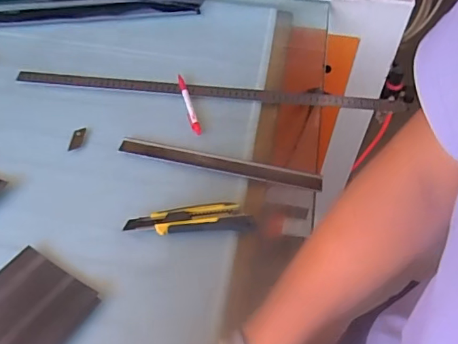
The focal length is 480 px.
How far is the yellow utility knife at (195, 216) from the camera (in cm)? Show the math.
Edges: (123, 224), (248, 214)
Real size across the view: about 15.8 cm
Apparent size = sqrt((248 - 123)^2 + (224 - 214)^2) = 125 px
Depth = focal length * real size / apparent size = 480 * 15.8 / 125 = 60.7 cm
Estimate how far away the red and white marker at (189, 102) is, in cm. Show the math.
Edges: (179, 74), (199, 136)
Real size across the view: about 9.9 cm
Apparent size = sqrt((199 - 179)^2 + (136 - 74)^2) = 65 px
Depth = focal length * real size / apparent size = 480 * 9.9 / 65 = 73.1 cm
